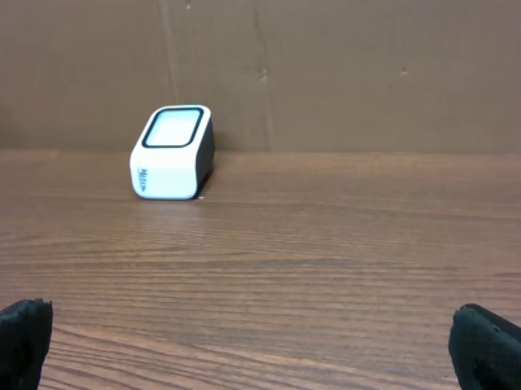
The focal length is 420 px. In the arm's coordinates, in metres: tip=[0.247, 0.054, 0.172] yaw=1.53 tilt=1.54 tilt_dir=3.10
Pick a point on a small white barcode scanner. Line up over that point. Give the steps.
Small white barcode scanner: at (173, 153)
Going straight down, the gripper lands: below the picture
Gap right in the picture ≈ -0.113 m
Gap up in the picture ≈ 0.407 m
Picture right, in the arm's axes = (cos(yaw), sin(yaw)) = (cos(1.53), sin(1.53)) = (0.041, 0.999)
Picture up, in the arm's axes = (-sin(yaw), cos(yaw)) = (-0.999, 0.041)
Move = gap right × picture right + gap up × picture up = -0.113 × (0.041, 0.999) + 0.407 × (-0.999, 0.041) = (-0.411, -0.096) m
New position = tip + move = (0.247, 0.054) + (-0.411, -0.096) = (-0.164, -0.042) m
Distance to move = √((-0.411)² + (-0.096)²) = 0.422 m
Lined up before the move (within 0.02 m)? 0.422 ≥ 0.02, so no
